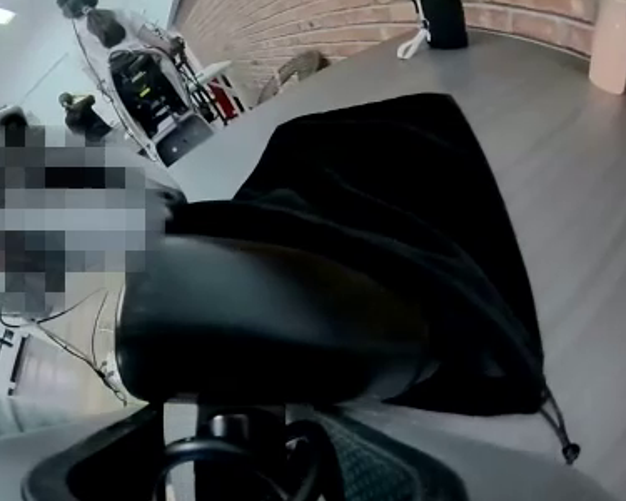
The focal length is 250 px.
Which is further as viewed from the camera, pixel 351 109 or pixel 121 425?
pixel 351 109

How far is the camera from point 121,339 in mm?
64

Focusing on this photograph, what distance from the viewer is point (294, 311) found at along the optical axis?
0.292ft

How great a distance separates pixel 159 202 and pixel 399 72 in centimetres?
46.3

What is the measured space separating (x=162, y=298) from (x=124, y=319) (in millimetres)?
16

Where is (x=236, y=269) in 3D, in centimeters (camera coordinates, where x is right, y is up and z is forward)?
(-2.6, -0.6, 8.4)

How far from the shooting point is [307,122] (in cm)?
35.9

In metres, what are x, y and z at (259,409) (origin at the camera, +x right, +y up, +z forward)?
(-0.019, -0.066, 0.090)

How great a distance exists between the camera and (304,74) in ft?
3.509

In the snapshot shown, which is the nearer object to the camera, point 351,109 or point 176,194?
point 176,194

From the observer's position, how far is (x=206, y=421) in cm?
8.2

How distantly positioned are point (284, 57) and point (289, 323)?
5.498 feet

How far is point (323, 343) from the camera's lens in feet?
0.303

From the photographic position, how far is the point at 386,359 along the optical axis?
107 millimetres

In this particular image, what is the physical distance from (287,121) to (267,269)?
35.9cm

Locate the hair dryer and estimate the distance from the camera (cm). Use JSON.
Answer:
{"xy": [277, 323], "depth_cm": 8.5}

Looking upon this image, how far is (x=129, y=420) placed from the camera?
2.44 inches

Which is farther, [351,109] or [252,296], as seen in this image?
[351,109]
